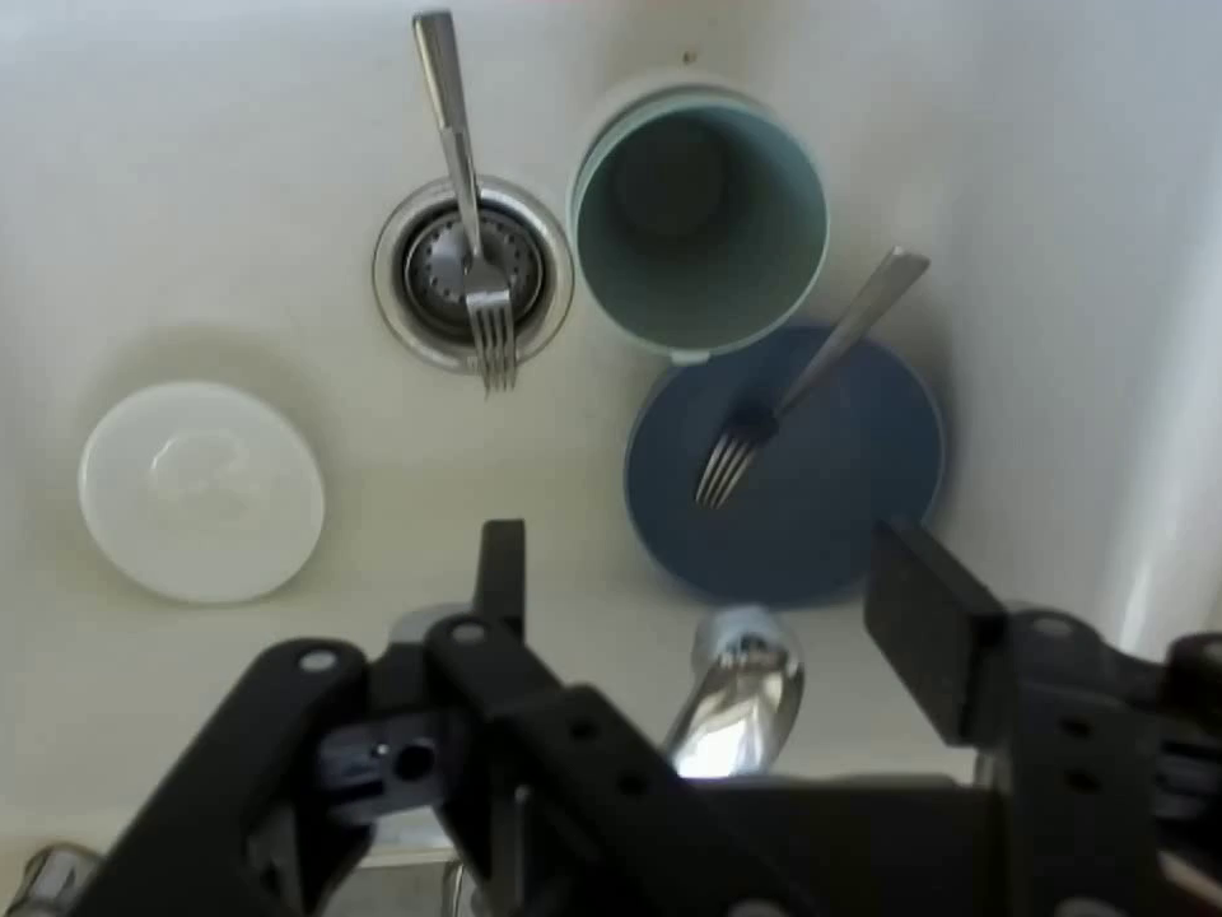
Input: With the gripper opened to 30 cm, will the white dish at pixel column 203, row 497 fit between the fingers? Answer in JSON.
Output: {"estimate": true}
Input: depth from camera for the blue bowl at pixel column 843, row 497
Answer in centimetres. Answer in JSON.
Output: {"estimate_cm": 51.8}
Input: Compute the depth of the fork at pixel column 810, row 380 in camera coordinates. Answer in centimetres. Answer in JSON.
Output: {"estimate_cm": 47.5}
